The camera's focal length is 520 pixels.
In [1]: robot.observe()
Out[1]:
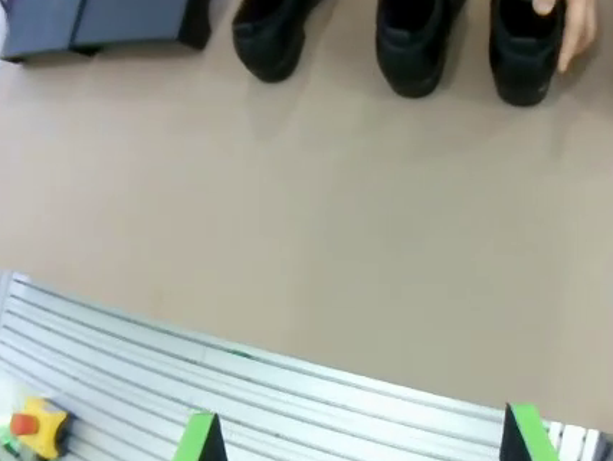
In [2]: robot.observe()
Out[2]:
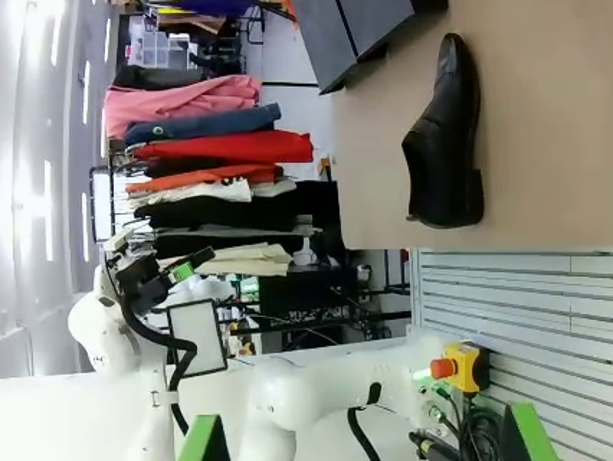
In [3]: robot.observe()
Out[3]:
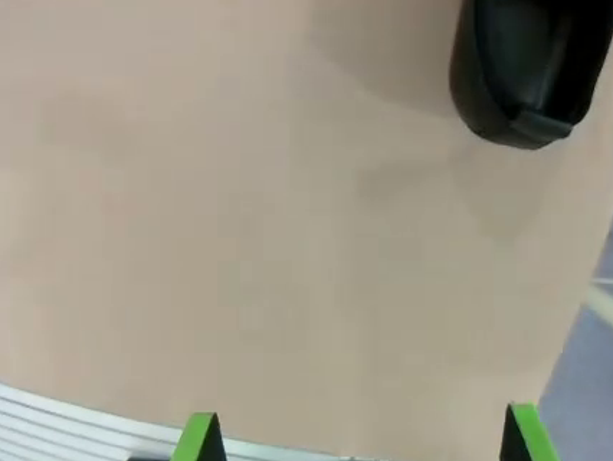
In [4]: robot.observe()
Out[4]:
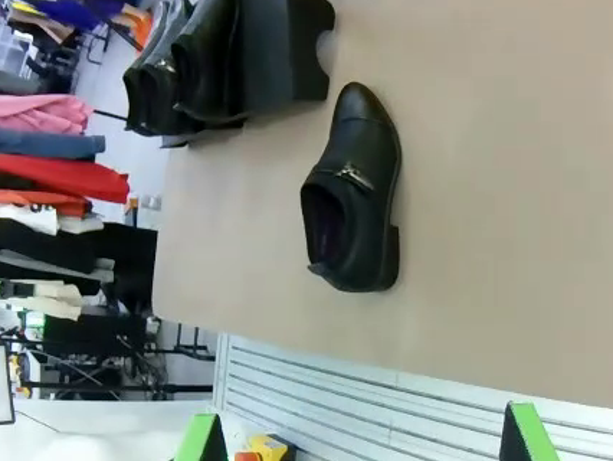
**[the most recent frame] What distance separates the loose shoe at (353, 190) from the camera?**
I'd estimate 56.6 cm.

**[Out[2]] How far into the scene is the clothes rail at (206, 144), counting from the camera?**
The camera is 211.9 cm from the clothes rail at (206, 144).

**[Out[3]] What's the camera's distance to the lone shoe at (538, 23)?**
That's 27.2 cm.

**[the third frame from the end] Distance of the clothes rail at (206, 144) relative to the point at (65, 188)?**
Close to 365.9 cm.

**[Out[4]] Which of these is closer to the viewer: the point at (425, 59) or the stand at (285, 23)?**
The nearer one is the point at (425, 59).

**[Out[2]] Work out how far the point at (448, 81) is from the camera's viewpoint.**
Roughly 67.6 cm from the viewpoint.

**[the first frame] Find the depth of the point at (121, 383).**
That's 75.4 cm.

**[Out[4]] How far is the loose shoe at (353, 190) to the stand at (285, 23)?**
Around 30.4 cm.

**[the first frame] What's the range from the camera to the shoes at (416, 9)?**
Roughly 55.2 cm.

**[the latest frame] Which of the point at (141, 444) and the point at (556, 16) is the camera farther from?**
The point at (141, 444) is further.

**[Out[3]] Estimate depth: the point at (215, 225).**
The depth is 34.7 cm.

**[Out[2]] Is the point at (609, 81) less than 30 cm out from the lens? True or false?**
false

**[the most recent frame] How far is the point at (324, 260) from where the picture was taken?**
The depth is 59.8 cm.

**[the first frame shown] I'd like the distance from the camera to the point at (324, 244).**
About 55.6 cm.

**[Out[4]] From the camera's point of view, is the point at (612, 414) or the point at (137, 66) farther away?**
It's the point at (137, 66).

